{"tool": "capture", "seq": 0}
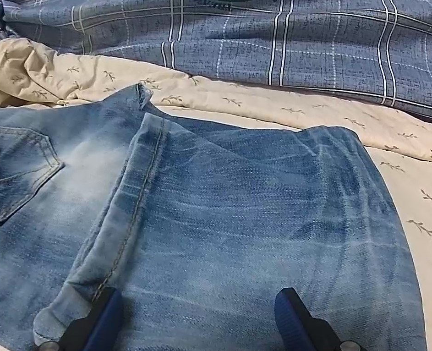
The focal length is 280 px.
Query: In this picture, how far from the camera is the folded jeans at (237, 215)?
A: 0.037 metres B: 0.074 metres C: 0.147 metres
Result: C
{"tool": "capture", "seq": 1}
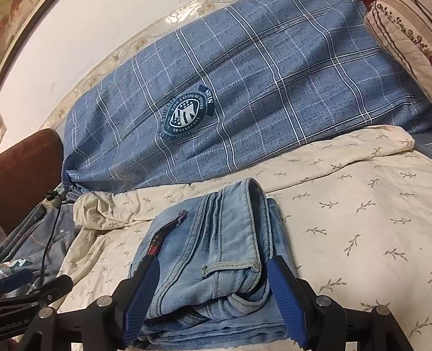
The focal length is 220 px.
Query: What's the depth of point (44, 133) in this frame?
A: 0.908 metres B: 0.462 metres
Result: A
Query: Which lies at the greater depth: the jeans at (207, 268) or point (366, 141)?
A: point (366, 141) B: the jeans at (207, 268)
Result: A
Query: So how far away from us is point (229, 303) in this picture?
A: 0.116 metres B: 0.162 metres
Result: B
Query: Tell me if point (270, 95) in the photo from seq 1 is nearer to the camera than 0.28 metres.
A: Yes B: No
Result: B
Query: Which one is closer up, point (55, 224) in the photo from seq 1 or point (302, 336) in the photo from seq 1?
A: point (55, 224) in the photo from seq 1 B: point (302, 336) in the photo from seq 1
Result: B
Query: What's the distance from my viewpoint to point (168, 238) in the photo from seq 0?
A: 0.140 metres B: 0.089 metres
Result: A
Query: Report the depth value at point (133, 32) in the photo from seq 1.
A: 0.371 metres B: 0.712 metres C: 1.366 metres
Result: B
